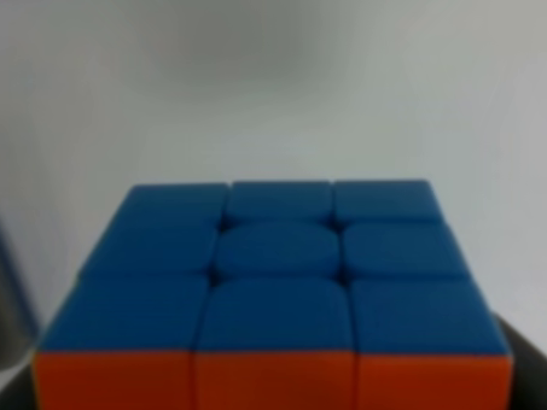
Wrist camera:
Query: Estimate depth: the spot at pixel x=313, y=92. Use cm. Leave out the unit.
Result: 25.1
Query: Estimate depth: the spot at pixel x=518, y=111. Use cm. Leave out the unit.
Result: 24.6
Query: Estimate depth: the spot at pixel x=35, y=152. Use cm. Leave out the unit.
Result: 26.1
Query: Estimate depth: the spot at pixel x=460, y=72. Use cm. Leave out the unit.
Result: 24.6
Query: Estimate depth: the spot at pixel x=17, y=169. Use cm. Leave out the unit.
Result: 26.3
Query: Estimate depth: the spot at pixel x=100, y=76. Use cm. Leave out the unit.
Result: 25.5
